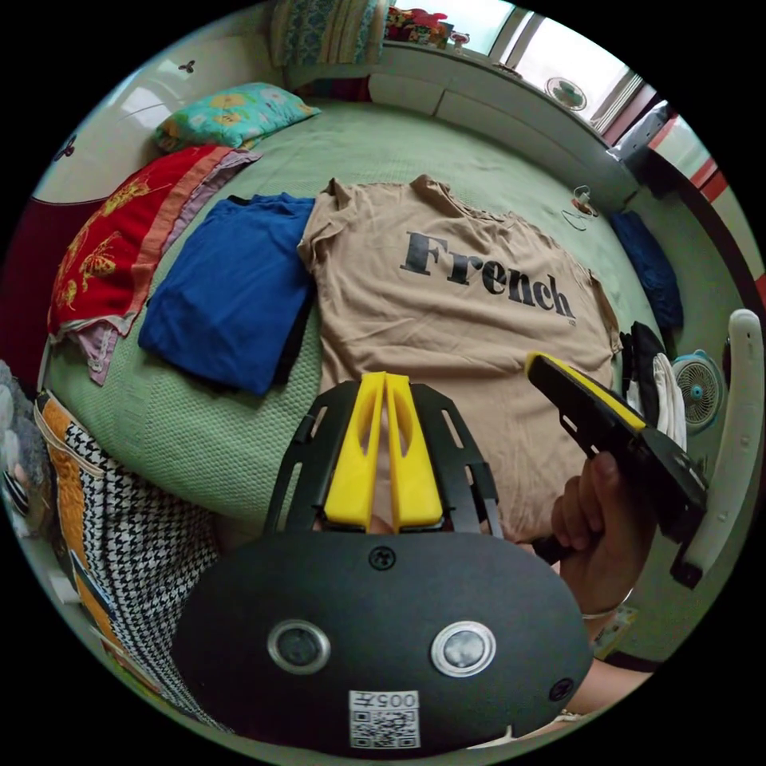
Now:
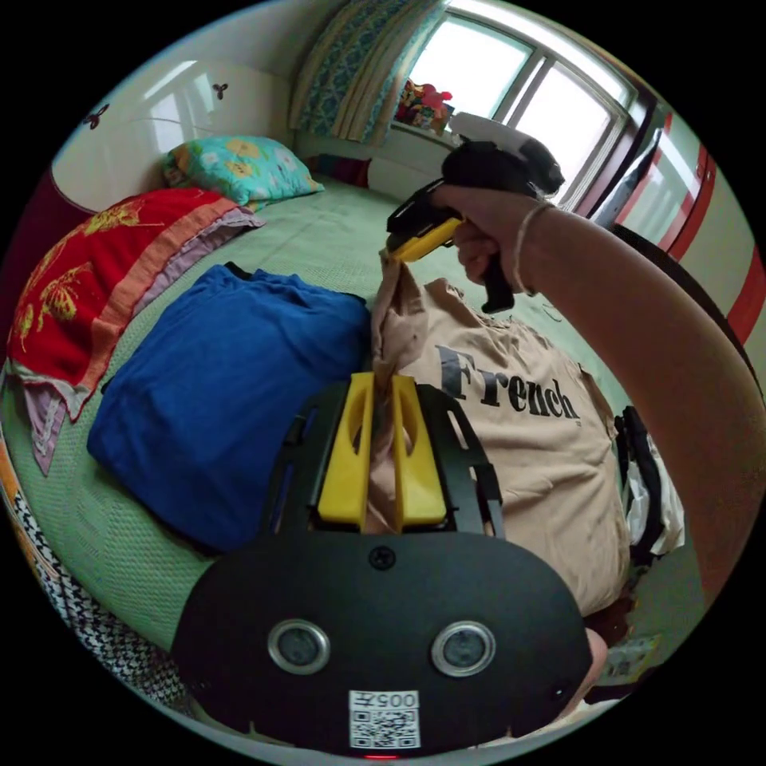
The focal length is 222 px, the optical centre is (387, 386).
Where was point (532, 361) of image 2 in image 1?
[523, 253]
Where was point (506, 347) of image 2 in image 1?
[491, 237]
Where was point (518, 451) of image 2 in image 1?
[482, 326]
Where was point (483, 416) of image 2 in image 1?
[447, 291]
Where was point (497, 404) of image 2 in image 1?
[466, 282]
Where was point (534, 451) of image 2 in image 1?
[503, 331]
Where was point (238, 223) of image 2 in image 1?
[235, 163]
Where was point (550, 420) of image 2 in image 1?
[534, 309]
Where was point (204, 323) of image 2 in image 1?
[216, 241]
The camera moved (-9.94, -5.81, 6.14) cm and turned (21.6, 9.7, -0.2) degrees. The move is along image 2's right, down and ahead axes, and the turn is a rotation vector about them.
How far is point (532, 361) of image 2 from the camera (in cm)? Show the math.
In image 1: (523, 253)
Lens distortion: too large to triangulate
Depth by eye ≈ 41.2 cm
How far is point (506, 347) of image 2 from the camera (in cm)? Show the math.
In image 1: (491, 237)
Lens distortion: too large to triangulate
Depth by eye ≈ 40.2 cm
